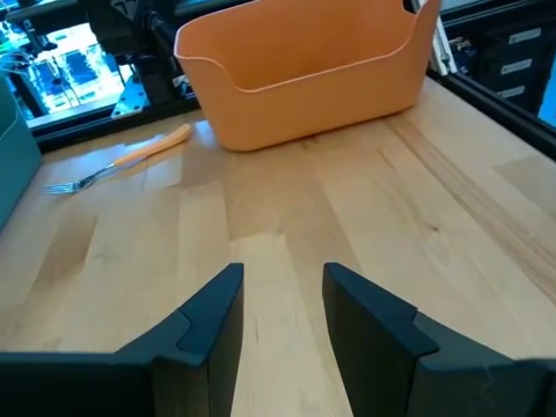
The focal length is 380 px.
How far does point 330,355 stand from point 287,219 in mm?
131

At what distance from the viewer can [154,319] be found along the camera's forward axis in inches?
10.74

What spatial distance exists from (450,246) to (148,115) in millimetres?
446

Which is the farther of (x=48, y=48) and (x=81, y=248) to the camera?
(x=48, y=48)

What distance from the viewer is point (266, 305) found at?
0.266 metres

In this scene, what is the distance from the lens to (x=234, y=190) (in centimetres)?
38.0

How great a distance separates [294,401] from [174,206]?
0.231 metres

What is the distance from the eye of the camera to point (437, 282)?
0.847 feet

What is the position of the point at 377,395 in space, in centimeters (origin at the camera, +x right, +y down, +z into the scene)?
(1.9, 3.6, 7.3)

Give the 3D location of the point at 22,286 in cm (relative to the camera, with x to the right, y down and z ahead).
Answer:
(-23.6, 7.2, 32.6)

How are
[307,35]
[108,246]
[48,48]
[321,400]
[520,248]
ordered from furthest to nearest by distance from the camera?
[48,48], [307,35], [108,246], [520,248], [321,400]

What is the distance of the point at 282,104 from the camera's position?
1.267ft

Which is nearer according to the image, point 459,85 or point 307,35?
point 459,85

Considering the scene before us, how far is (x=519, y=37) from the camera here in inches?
22.62

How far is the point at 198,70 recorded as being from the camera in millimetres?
356

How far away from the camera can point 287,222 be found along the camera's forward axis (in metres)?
0.329

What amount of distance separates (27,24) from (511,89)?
1092mm

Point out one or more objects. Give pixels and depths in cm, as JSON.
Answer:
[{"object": "orange-handled fork", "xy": [123, 160], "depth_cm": 46.6}]
